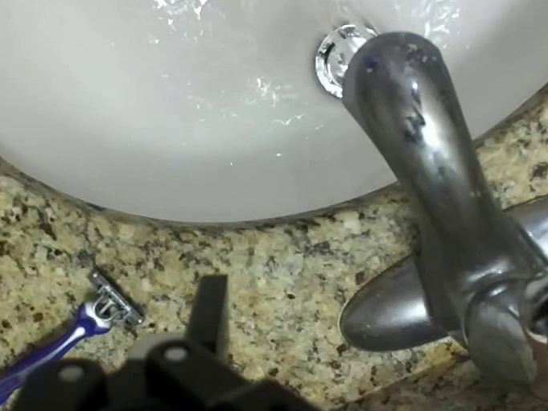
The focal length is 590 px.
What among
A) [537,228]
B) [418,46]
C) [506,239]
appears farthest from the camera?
[537,228]

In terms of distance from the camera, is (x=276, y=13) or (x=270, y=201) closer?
(x=276, y=13)

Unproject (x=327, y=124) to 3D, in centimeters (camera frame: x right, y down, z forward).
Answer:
(2.9, -4.3, 31.3)

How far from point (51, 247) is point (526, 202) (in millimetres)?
249

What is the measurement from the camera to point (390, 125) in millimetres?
224

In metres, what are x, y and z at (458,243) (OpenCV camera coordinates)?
(0.077, 0.016, 0.244)

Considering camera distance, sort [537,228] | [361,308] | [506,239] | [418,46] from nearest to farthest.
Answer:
[418,46], [506,239], [537,228], [361,308]

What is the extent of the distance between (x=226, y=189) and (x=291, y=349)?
9.7cm

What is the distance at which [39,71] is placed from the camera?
31.0 centimetres

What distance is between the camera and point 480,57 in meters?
0.293

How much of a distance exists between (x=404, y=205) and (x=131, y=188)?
0.148 m

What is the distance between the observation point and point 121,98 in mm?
314

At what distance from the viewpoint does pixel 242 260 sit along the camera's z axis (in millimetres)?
315

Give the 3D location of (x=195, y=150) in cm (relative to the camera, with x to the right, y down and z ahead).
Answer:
(-4.3, -3.0, 32.2)

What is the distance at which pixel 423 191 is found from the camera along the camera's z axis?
233 mm

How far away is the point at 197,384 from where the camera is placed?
10.5 cm

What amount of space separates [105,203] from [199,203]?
0.172 feet

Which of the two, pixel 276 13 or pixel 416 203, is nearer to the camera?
pixel 416 203

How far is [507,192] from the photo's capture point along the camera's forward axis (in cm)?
29.7

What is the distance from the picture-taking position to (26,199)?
31.2cm

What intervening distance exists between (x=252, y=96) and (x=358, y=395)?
0.588 ft

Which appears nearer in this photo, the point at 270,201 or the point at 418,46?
the point at 418,46
